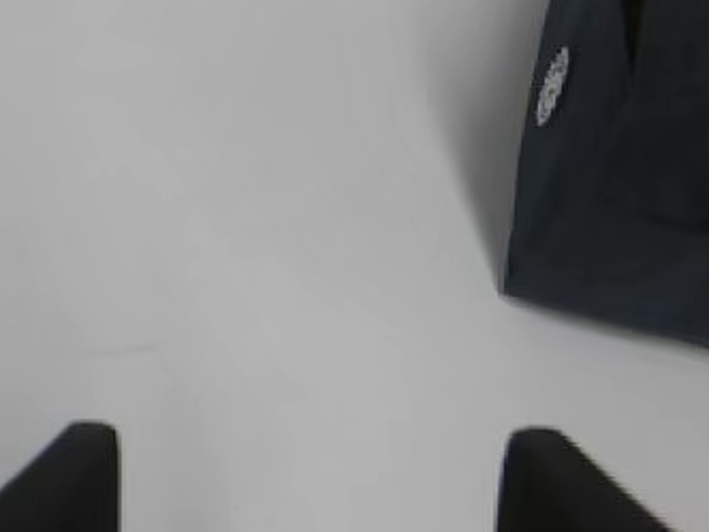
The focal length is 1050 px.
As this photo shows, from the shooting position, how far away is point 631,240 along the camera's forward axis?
371mm

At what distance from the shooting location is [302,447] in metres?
0.383

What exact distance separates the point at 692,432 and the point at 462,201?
133 mm

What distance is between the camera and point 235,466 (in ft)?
1.233

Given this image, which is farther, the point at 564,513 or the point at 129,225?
the point at 129,225

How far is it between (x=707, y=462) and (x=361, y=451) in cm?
12.3

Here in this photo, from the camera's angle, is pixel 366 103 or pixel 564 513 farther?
pixel 366 103

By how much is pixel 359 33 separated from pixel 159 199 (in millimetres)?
149

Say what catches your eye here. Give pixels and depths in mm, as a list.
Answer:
- table (37, 105): 484 mm

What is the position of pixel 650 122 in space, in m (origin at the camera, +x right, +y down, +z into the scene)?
(0.090, -0.044, 0.325)

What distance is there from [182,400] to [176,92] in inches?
6.74

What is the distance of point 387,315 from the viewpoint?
1.383 ft

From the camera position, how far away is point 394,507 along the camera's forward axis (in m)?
0.371

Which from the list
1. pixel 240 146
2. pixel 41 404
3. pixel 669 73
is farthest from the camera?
pixel 240 146

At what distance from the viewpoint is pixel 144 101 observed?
491 mm

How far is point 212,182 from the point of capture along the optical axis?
460 millimetres

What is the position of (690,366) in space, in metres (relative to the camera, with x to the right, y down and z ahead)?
(0.128, 0.038, 0.417)

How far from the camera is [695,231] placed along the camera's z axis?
35.6 cm
